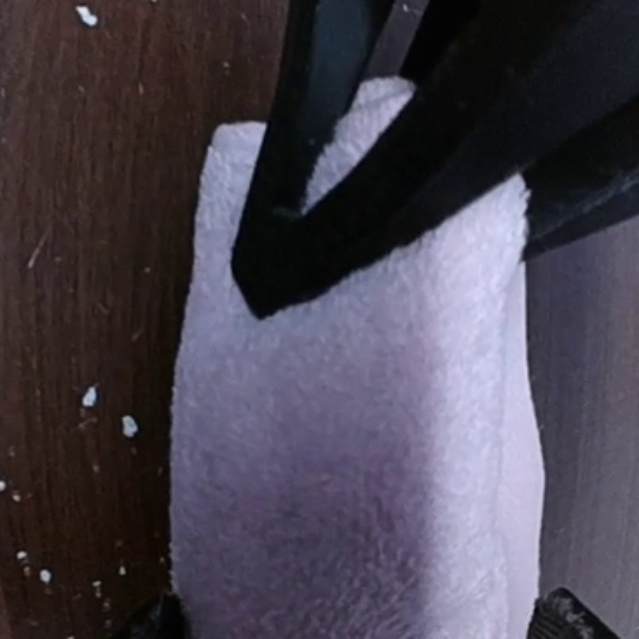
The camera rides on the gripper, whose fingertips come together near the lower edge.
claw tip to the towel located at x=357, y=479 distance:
34 mm
